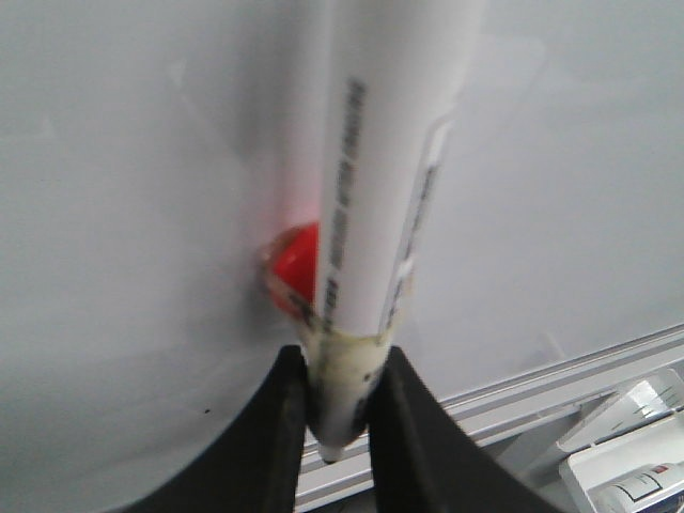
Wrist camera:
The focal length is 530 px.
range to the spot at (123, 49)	0.064 m
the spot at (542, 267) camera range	0.155 m
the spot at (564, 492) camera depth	0.596 m
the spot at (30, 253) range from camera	0.084 m
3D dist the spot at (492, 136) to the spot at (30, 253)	0.082 m
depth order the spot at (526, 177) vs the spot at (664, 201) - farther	the spot at (664, 201)
